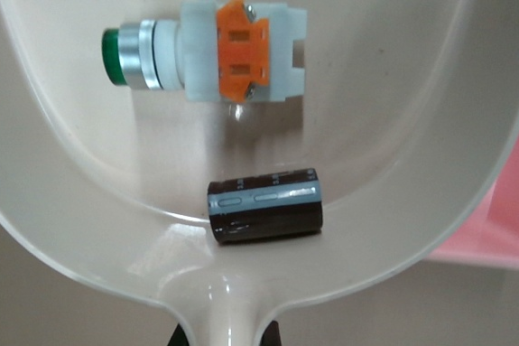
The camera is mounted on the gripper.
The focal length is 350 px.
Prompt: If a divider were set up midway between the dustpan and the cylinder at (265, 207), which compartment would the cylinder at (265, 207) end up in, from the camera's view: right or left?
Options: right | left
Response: right

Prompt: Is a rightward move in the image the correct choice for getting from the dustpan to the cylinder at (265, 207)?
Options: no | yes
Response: yes

